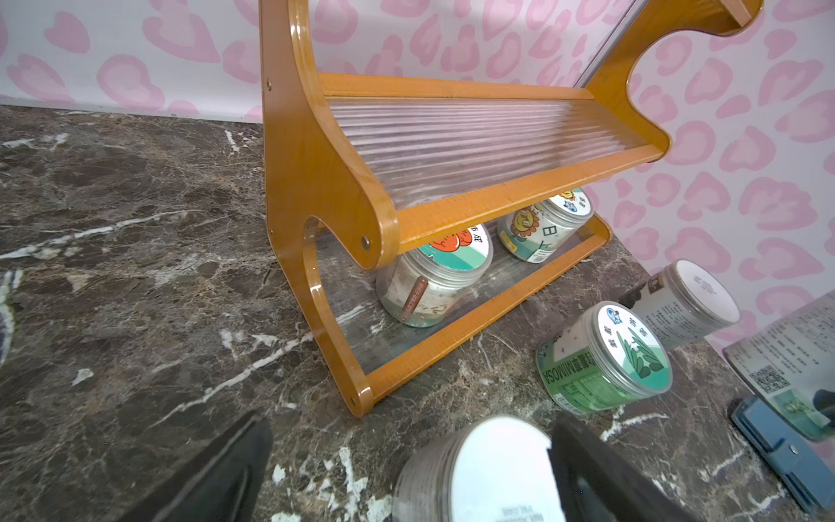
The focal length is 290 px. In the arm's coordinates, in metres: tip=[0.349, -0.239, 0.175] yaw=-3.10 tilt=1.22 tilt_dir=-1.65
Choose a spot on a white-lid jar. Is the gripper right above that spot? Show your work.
White-lid jar: at (479, 470)
Spot straight below the gripper: (336, 488)
Offset right in the picture ≈ 0.060 m
Offset up in the picture ≈ 0.000 m
Picture right, in the arm's axes = (cos(yaw), sin(yaw)) = (cos(-3.10), sin(-3.10)) = (-0.999, -0.042)
Picture up, in the arm's axes = (-sin(yaw), cos(yaw)) = (0.042, -0.999)
Move = offset right × picture right + offset up × picture up = 0.060 × (-0.999, -0.042) + 0.000 × (0.042, -0.999) = (-0.060, -0.003) m
Goal = tip + move = (0.349, -0.239) + (-0.060, -0.003) = (0.289, -0.242) m
Length of the move = √((-0.060)² + (-0.003)²) = 0.060 m
Lined up (within 0.02 m)? 0.060 ≥ 0.02, so no
